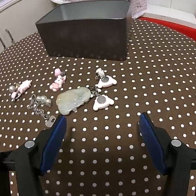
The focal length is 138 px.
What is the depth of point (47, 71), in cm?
20.9
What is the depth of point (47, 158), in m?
0.07
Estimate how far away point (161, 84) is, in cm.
16.7
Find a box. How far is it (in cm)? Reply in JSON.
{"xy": [86, 35], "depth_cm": 18.3}
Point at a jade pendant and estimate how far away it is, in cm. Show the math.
Location: (74, 101)
Endpoints: (57, 106), (91, 93)
Apparent size = sqrt((91 - 57)^2 + (106 - 93)^2) = 36 px
True size: about 4.3 cm
Distance from the camera = focal length * true size / apparent size = 138 * 4.3 / 36 = 16.5 cm
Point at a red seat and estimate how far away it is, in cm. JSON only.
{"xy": [170, 23], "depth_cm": 100.5}
